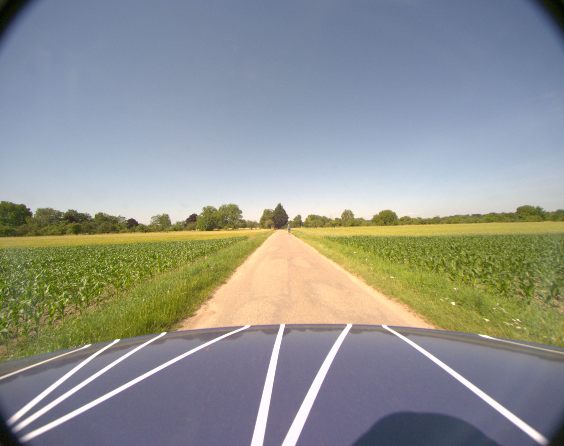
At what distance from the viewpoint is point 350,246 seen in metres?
15.4

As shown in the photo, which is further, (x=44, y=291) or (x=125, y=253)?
(x=125, y=253)

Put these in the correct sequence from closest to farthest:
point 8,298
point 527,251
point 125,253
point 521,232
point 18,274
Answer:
point 8,298 < point 18,274 < point 527,251 < point 125,253 < point 521,232

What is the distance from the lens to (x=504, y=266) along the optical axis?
7.44 metres

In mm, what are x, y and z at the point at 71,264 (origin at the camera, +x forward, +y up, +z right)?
(10263, -2032, -10959)

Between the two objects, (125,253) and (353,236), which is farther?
(353,236)

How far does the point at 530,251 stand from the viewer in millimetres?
11337

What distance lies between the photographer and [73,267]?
8981 millimetres

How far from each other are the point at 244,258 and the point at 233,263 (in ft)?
5.68

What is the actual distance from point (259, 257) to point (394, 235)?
23271mm

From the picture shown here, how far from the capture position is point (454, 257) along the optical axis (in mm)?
9500

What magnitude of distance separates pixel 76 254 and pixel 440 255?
2433 cm

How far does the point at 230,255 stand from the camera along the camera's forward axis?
9884 millimetres

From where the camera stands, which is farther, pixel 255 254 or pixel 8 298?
pixel 255 254

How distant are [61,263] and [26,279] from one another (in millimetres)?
4774

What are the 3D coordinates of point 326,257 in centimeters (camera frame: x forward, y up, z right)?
(939, -152, 207)

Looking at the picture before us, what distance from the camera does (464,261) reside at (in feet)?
26.9

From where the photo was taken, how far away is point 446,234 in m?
27.6

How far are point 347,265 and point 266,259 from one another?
3.89 metres

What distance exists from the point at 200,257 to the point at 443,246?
15895 mm

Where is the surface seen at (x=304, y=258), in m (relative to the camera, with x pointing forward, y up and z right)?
(9.71, -1.62, 1.06)

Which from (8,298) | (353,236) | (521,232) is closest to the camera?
(8,298)

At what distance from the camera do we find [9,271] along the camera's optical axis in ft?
31.4
